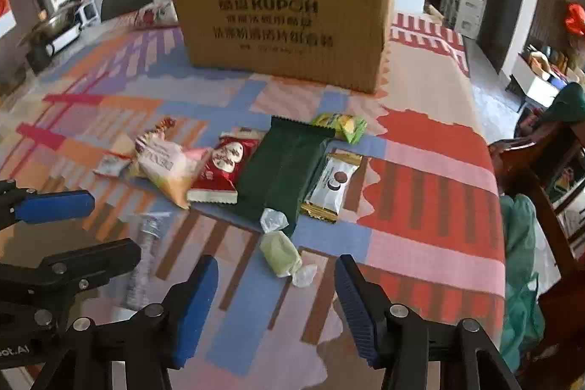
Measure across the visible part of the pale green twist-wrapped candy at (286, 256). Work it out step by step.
Real span ≈ 4.9 cm
Edge pixels: (261, 215), (305, 286)
Span in the image = √((305 - 261)² + (286 - 215)²) = 84 px
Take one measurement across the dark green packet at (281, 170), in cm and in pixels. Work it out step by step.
Real span ≈ 4.6 cm
Edge pixels: (251, 157), (310, 183)
Span in the image = √((310 - 251)² + (183 - 157)²) = 64 px
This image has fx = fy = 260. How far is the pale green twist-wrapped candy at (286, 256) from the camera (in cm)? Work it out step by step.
Depth = focal length · real span / span in the image = 260 · 4.9 / 84 = 15.2 cm
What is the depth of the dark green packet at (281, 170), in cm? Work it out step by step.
Depth = focal length · real span / span in the image = 260 · 4.6 / 64 = 18.7 cm
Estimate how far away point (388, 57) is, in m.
0.29
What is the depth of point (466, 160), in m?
0.18
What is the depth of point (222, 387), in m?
0.11
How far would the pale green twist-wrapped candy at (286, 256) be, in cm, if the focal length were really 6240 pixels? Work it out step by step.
Depth = focal length · real span / span in the image = 6240 · 4.9 / 84 = 364.0 cm
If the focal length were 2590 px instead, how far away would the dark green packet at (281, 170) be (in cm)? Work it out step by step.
Depth = focal length · real span / span in the image = 2590 · 4.6 / 64 = 186.2 cm
